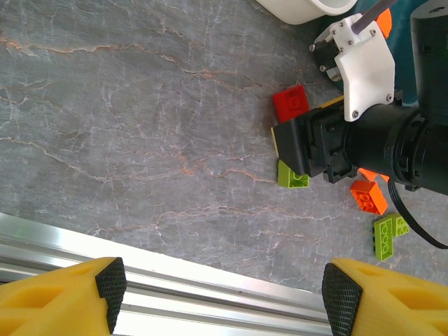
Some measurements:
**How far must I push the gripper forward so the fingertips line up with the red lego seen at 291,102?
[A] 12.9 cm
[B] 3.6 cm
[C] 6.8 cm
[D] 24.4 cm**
D

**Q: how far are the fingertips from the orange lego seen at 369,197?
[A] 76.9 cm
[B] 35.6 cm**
B

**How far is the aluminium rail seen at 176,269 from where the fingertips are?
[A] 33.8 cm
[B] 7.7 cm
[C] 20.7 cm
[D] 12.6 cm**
C

